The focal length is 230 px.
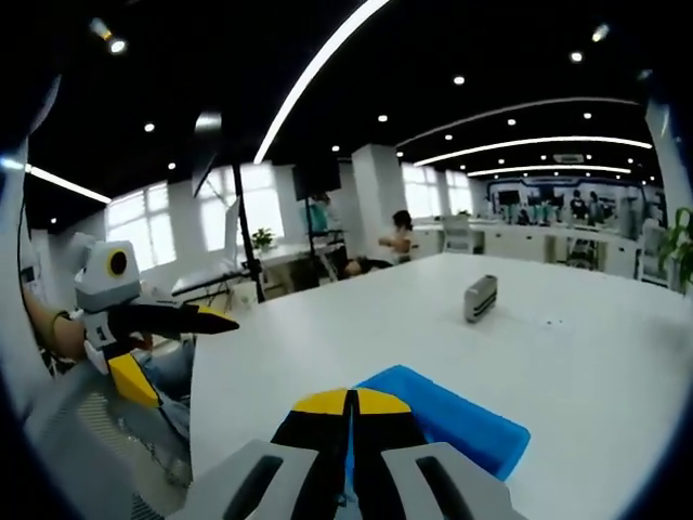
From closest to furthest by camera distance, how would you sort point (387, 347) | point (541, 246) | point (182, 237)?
point (387, 347)
point (541, 246)
point (182, 237)

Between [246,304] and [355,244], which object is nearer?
[246,304]

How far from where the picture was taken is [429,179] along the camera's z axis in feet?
17.543

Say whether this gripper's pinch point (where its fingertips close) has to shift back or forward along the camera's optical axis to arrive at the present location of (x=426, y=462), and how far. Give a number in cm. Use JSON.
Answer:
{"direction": "back", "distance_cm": 7.8}

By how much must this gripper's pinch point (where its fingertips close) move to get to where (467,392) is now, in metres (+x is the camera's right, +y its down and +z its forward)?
(0.143, 0.080, 0.107)

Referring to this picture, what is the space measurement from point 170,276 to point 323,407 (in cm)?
468.0

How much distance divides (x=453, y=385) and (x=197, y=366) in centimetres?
43.6

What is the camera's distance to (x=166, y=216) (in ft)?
10.396

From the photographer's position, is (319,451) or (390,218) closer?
(319,451)

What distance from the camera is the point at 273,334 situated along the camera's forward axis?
0.470m

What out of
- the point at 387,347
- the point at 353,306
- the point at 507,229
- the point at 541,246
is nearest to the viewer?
the point at 387,347

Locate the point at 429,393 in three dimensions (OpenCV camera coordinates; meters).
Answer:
(0.080, 0.114, 0.198)

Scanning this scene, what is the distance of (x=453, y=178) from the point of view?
5528 mm

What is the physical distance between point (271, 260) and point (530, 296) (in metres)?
1.985

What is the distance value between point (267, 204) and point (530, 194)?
611.8cm

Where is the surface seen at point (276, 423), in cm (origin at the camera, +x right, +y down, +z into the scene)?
(-8.6, 17.2, 22.4)

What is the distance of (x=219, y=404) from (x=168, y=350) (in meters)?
0.838

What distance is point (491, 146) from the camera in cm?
349.3

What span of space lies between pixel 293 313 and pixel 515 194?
5451 millimetres

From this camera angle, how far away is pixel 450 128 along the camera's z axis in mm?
3306

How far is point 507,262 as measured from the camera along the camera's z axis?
2.574 feet

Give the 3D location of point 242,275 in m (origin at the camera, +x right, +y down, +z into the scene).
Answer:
(-0.400, -0.011, 0.788)

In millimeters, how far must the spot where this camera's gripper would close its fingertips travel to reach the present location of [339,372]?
212

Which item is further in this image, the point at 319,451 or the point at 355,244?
the point at 355,244

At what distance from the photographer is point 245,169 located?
3.825 meters

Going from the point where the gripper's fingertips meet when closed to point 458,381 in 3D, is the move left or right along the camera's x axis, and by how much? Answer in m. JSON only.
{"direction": "right", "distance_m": 0.141}

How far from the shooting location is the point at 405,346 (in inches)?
14.51
